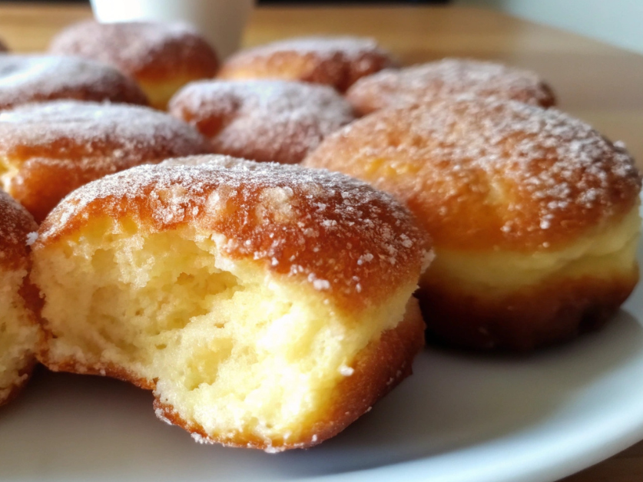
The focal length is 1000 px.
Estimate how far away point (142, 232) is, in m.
0.168
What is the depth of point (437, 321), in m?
0.190
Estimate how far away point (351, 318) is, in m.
0.154
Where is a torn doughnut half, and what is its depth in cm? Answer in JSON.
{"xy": [236, 296], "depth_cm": 16.6}
